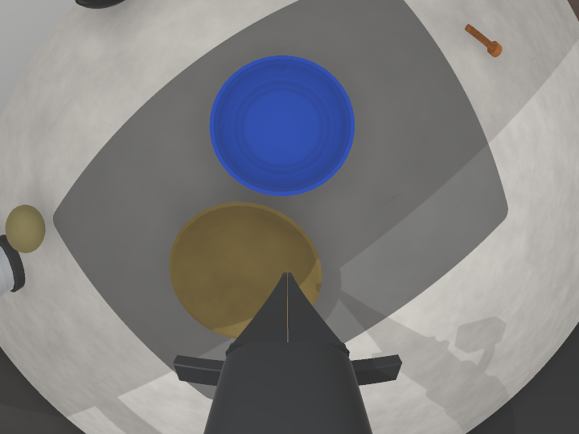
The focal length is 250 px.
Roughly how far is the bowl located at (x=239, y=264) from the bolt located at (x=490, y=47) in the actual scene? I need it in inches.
About 14.1 in.

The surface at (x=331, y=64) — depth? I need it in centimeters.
About 18.4 cm.

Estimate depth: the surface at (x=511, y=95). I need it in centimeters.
About 19.1 cm.

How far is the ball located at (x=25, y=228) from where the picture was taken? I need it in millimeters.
About 161 mm.

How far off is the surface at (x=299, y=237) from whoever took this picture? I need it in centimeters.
About 19.7 cm.

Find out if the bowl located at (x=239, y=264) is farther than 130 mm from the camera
Yes.

